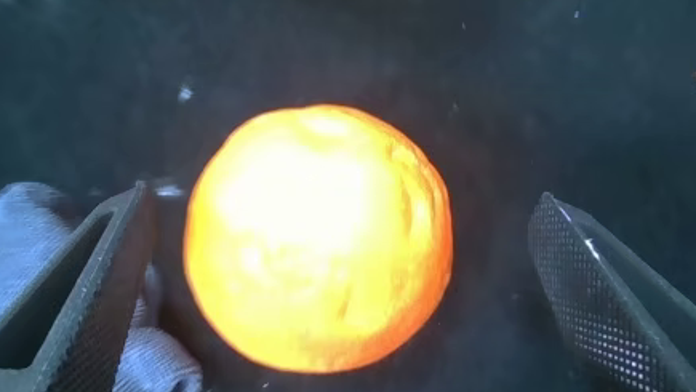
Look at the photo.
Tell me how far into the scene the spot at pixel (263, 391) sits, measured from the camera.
~0.183 metres.
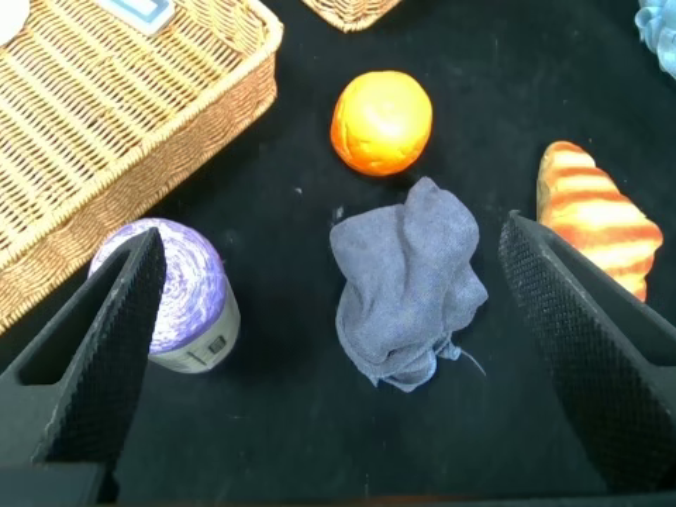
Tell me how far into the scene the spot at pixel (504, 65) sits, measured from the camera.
~0.420 metres.
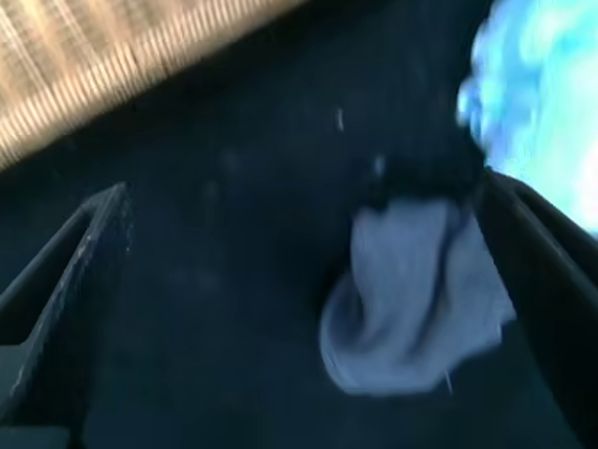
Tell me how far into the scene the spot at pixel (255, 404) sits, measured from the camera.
~0.284 metres.
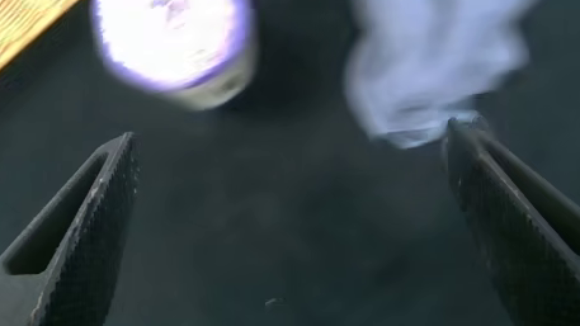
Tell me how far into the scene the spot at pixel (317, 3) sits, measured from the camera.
~0.273 metres.
